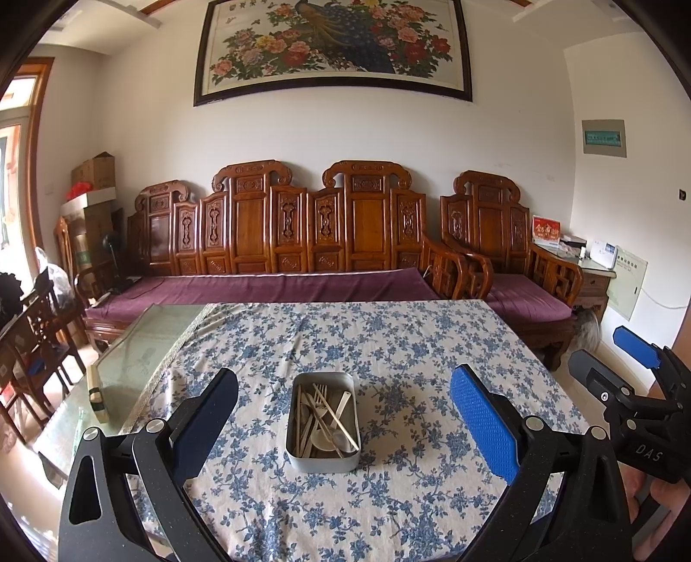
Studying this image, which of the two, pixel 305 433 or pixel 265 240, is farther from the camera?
pixel 265 240

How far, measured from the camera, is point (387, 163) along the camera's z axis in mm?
1407

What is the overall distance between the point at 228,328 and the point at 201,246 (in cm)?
99.9

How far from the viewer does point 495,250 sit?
152.4cm

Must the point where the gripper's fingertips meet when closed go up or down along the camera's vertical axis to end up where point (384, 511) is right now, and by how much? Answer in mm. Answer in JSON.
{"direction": "down", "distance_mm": 299}

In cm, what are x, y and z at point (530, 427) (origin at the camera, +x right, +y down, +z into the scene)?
(6.3, 4.5, 6.5)

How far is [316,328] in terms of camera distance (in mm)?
790

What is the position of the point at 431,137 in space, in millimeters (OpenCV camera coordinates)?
(530, -963, 1371)

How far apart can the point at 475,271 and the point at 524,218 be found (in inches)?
31.86

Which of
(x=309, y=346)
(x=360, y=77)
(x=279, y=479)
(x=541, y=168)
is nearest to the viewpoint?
(x=279, y=479)

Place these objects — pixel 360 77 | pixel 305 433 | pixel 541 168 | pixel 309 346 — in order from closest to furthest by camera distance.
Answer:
pixel 305 433 → pixel 309 346 → pixel 360 77 → pixel 541 168

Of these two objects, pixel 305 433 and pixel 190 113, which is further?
pixel 190 113

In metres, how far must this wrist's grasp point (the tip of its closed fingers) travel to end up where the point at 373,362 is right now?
0.541

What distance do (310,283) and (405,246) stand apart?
23.68 inches

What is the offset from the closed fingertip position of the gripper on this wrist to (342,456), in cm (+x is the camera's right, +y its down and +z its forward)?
(-0.4, 23.3, 25.0)

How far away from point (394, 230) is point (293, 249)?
0.607 metres

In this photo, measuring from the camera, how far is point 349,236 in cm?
151.1

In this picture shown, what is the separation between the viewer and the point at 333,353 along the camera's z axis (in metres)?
0.680

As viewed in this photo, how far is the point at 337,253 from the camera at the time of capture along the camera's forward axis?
1530 mm

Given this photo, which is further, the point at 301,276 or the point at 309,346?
the point at 301,276

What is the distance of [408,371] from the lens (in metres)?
0.614

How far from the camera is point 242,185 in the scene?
1431 millimetres

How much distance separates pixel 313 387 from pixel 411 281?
97.6cm

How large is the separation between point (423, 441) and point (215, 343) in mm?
608

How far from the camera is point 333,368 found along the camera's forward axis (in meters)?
0.627

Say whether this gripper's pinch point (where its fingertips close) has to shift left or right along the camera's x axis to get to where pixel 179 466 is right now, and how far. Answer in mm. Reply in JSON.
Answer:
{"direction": "left", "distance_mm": 52}

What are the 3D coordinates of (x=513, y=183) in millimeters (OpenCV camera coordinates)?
(1137, -749, 1422)
